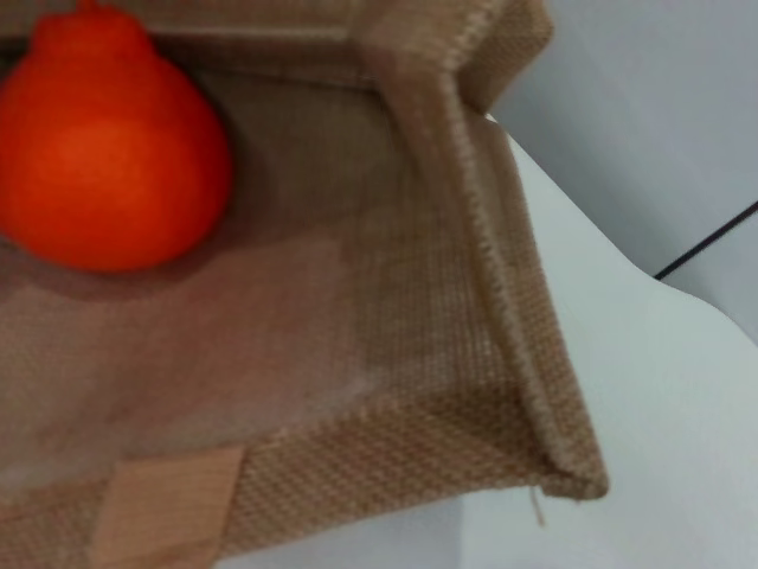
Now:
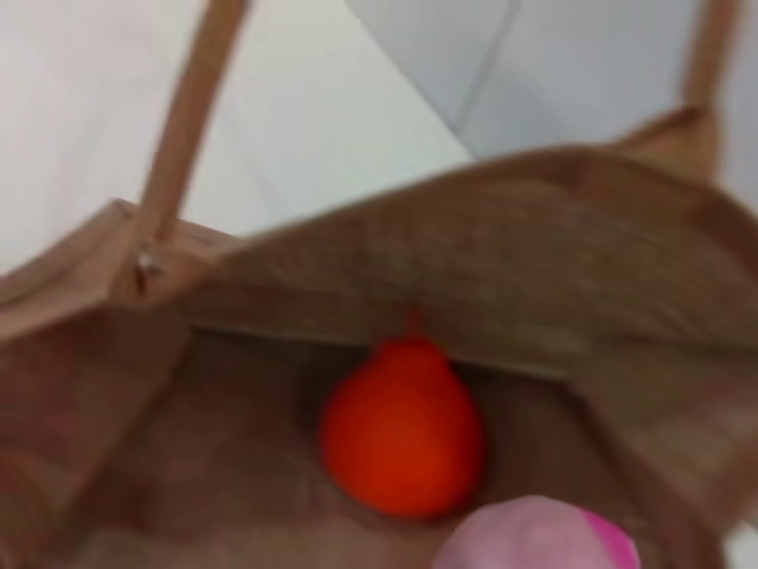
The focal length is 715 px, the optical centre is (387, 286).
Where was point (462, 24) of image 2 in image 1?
out of view
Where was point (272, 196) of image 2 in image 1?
out of view
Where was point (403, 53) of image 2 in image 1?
out of view
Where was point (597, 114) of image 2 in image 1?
out of view
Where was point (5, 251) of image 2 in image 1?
out of view
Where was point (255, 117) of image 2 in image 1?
out of view
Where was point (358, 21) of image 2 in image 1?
out of view
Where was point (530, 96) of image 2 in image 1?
out of view
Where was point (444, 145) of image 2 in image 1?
out of view
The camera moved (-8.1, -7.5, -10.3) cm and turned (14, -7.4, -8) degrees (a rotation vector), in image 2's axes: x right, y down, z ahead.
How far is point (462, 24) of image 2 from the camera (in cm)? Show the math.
Match in image 1: out of view, so can't triangulate
Depth ≈ 58.5 cm
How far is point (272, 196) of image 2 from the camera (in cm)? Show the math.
Match in image 1: out of view, so can't triangulate
Depth ≈ 49.7 cm
